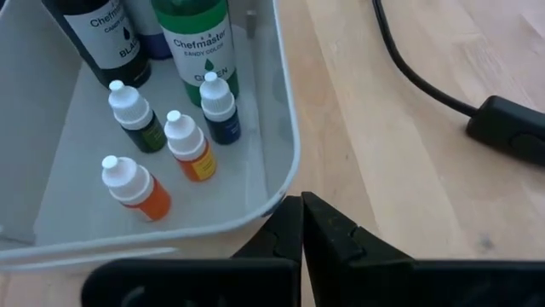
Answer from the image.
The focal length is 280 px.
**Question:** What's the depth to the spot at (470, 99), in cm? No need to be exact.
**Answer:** 20cm

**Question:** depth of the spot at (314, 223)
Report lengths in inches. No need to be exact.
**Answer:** 3in

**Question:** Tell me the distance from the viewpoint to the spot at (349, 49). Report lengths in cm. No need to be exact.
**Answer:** 22cm

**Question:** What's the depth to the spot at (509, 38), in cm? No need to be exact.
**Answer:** 23cm

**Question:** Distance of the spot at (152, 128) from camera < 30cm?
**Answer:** yes

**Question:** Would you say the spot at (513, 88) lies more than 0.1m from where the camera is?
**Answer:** yes

